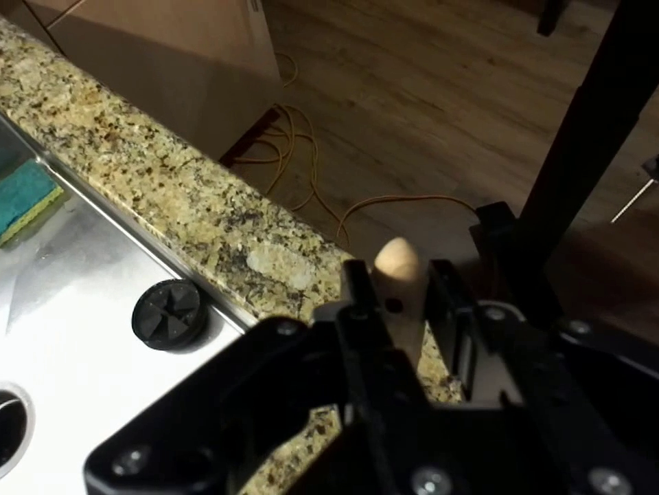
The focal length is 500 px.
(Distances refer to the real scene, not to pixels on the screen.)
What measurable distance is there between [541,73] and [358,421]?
66.65 inches

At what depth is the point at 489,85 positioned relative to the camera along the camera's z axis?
61.30 inches

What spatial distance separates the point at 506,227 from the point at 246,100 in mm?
768

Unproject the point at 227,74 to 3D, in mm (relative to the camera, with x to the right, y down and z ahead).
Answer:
(-260, -440, 1275)

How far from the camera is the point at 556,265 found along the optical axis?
1.303m

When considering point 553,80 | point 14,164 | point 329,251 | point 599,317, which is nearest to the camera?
point 329,251

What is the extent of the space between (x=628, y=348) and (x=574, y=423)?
0.042 metres

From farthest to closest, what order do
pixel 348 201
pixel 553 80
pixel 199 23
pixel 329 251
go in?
pixel 553 80
pixel 348 201
pixel 199 23
pixel 329 251

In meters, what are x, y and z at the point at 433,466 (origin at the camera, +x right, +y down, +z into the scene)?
(0.015, 0.031, 0.072)

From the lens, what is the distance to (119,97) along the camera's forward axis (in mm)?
532

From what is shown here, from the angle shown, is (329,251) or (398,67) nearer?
(329,251)

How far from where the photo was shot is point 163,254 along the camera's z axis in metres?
0.595

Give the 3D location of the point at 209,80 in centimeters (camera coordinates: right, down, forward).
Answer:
(-29.8, -41.3, 123.3)

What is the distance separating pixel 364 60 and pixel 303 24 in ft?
0.934

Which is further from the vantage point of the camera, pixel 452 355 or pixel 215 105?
pixel 215 105

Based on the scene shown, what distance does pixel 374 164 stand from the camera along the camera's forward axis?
1484mm

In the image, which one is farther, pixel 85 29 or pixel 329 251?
pixel 85 29

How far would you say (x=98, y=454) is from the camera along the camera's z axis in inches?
3.24

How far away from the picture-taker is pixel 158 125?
0.510 meters

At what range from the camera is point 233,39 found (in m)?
1.223

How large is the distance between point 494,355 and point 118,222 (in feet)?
2.042

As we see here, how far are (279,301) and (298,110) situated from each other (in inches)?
50.31

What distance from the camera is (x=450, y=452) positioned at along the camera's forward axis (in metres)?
0.075
